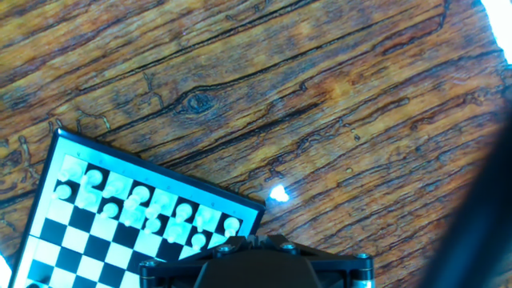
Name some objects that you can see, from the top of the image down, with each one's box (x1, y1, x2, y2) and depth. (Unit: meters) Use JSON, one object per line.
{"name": "black and white chessboard", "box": [10, 130, 264, 288], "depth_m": 0.353}
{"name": "white chess piece", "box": [57, 163, 82, 182], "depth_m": 0.343}
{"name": "small white object", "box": [81, 170, 102, 186], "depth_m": 0.344}
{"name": "white chess piece", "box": [102, 182, 124, 198], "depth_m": 0.331}
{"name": "small white object", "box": [52, 184, 72, 199], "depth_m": 0.346}
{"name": "white chess piece", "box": [124, 186, 150, 210], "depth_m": 0.344}
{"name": "small white object", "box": [132, 186, 150, 203], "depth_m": 0.346}
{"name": "small white object", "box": [77, 190, 97, 209], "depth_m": 0.348}
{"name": "white chess piece", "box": [145, 195, 170, 219], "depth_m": 0.328}
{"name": "small white object", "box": [100, 202, 119, 218], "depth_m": 0.349}
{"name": "small white object", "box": [175, 203, 193, 223], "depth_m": 0.349}
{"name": "white chess piece", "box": [196, 209, 212, 232], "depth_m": 0.347}
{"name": "small white object", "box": [124, 211, 142, 226], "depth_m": 0.347}
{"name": "small white object", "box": [223, 217, 240, 237], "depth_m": 0.353}
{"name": "small white object", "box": [144, 218, 161, 234], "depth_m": 0.351}
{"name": "small white object", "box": [166, 225, 182, 243], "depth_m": 0.355}
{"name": "small white object", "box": [191, 233, 206, 250], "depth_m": 0.357}

